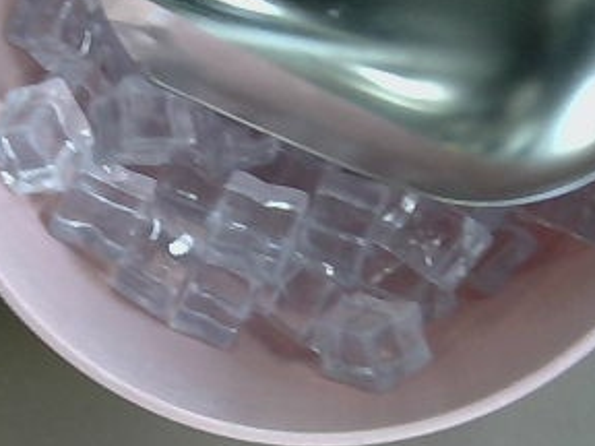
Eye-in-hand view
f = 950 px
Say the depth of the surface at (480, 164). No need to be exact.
Maybe 23 centimeters.

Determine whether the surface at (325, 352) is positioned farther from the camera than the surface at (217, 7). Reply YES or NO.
YES.

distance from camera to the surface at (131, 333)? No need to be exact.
Close to 26 centimeters.

